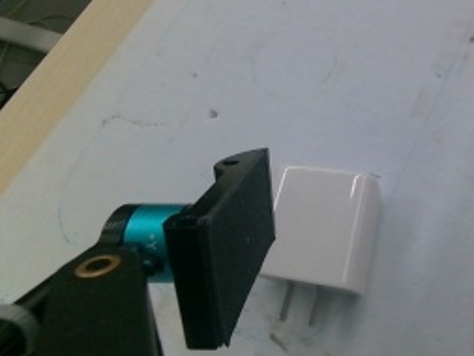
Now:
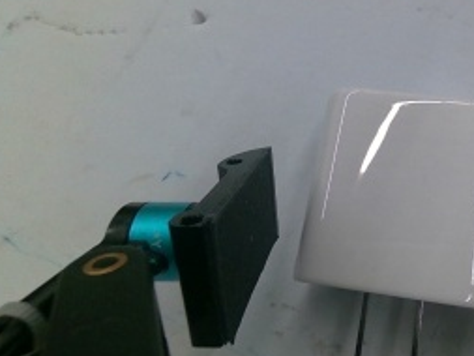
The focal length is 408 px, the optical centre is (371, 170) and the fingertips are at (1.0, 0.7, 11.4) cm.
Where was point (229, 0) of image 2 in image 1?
[232, 102]
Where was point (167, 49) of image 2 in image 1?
[193, 135]
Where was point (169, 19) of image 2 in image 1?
[195, 115]
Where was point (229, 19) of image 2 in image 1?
[231, 115]
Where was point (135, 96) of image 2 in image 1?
[172, 165]
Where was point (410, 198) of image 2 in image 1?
[311, 227]
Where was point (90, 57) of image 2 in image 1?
[148, 140]
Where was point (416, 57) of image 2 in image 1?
[343, 138]
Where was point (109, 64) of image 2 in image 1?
[158, 145]
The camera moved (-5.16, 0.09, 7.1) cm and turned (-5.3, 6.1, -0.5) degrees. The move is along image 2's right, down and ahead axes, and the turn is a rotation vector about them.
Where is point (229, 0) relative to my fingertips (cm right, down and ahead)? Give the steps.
In image 1: (232, 102)
Lens distortion: small
Corrected for the turn = (232, 102) rotated by (5.3, -6.1, 0.5) degrees = (179, 57)
Disparity in y = 57 − 0 = 57 px
Pixels from centre = 57 − 170 = -113 px
Depth = (focal length × move down − pixels from centre × move ahead) ÷ disparity = (408 × 0.09 − (-113) × 7.1) ÷ 57 = (36.72 − (-802.3)) ÷ 57 = 839.02 ÷ 57 = 14.7 cm
Right of the camera = (x − centre x) × depth ÷ focal length = (229 − 371) × 14.7 ÷ 408 = -5.1 cm
Down from the camera = (y − centre y) × depth ÷ focal length = (0 − 170) × 14.7 ÷ 408 = -6.1 cm
Offset = (right, down, depth) − fingertips = (-5.1, -6.1, 14.7) − (1.0, 0.7, 11.4) = (-6.1, -6.8, 3.3) cm
If I closed now, would that point be between the fingertips? no
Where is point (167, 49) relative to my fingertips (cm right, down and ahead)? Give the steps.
In image 1: (193, 135)
Lens distortion: small
Corrected for the turn = (193, 135) rotated by (5.3, -6.1, 0.5) degrees = (136, 92)
Disparity in y = 92 − 49 = 43 px
Pixels from centre = 92 − 170 = -78 px
Depth = (focal length × move down − pixels from centre × move ahead) ÷ disparity = (408 × 0.09 − (-78) × 7.1) ÷ 43 = (36.72 − (-553.8)) ÷ 43 = 590.52 ÷ 43 = 13.7 cm
Right of the camera = (x − centre x) × depth ÷ focal length = (167 − 371) × 13.7 ÷ 408 = -6.8 cm
Down from the camera = (y − centre y) × depth ÷ focal length = (49 − 170) × 13.7 ÷ 408 = -4.1 cm
Offset = (right, down, depth) − fingertips = (-6.8, -4.1, 13.7) − (1.0, 0.7, 11.4) = (-7.8, -4.8, 2.3) cm
If I closed now, would that point be between the fingertips? no
